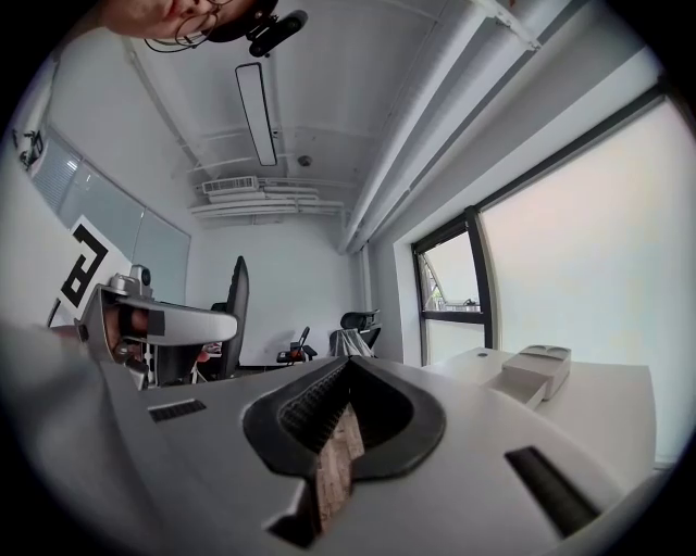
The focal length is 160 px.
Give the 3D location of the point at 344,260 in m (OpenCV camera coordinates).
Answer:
(-0.098, -0.265, 2.880)

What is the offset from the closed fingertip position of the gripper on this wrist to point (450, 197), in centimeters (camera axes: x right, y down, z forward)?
(72.9, -61.2, 89.6)

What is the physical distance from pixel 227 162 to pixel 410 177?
7.677ft

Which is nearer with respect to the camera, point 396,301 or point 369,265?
point 396,301

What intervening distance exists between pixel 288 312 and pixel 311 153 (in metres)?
2.49

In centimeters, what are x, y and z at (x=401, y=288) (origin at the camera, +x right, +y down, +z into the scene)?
(60.4, 15.4, 185.0)

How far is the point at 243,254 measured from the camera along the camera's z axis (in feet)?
8.42

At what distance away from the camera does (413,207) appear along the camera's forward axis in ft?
4.81

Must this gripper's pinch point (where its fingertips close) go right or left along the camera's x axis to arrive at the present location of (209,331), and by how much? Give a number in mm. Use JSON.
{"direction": "left", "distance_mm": 111}

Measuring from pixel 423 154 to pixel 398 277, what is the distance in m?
1.29

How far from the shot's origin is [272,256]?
8.727 ft

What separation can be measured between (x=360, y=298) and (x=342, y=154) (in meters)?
2.32

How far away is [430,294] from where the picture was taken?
1833 mm

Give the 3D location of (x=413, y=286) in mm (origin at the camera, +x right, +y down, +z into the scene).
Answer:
(763, 132, 1879)

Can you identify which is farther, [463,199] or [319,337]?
[319,337]

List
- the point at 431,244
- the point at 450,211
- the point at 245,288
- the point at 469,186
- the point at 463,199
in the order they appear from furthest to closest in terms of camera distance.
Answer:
the point at 431,244 > the point at 450,211 > the point at 463,199 > the point at 469,186 > the point at 245,288

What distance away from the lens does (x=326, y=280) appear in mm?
2760

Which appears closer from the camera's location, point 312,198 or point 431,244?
point 431,244

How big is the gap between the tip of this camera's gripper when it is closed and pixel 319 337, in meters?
2.70

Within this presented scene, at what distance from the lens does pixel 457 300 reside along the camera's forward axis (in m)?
1.46

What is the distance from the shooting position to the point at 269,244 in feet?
8.81

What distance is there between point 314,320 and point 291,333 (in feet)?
1.43

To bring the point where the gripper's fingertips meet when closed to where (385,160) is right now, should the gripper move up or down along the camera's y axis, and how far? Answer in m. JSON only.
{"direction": "up", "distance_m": 0.788}

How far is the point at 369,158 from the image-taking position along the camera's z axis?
219.2cm

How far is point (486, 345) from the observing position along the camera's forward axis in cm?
95.6

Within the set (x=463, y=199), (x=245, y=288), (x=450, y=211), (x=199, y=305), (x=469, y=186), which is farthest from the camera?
(x=199, y=305)

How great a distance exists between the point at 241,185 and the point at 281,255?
1.31 meters
